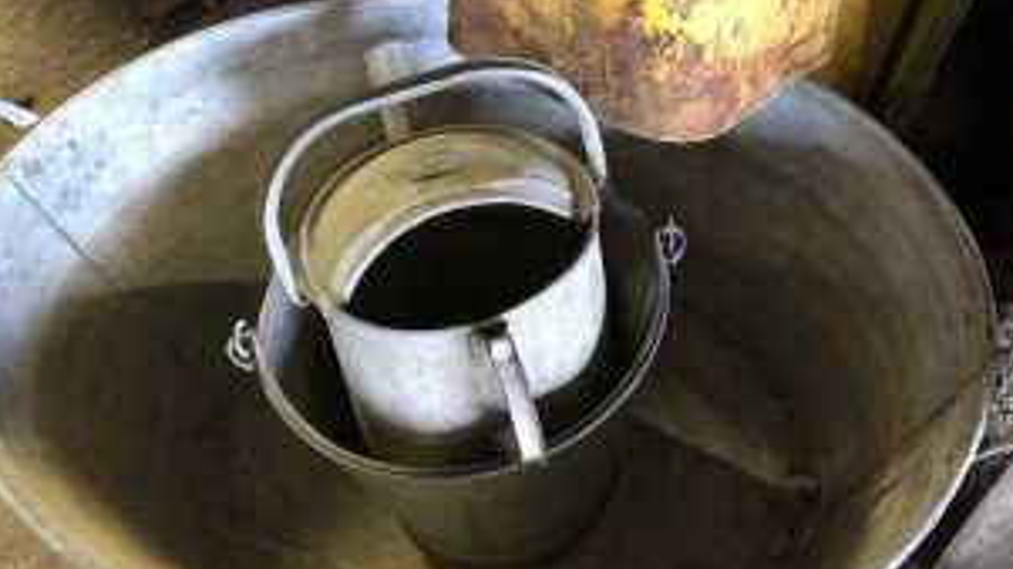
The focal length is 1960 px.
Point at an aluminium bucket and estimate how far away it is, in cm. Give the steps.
Location: (496, 483)
Endpoints: (297, 436), (641, 388)
Span in the image = √((641 - 297)² + (436 - 388)²) = 347 px
Actual span ≈ 24.8 cm
Depth = focal length · actual span / span in the image = 1960 · 24.8 / 347 = 140.1 cm
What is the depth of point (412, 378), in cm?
128.0
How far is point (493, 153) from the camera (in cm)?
140.4
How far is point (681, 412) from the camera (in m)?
1.59
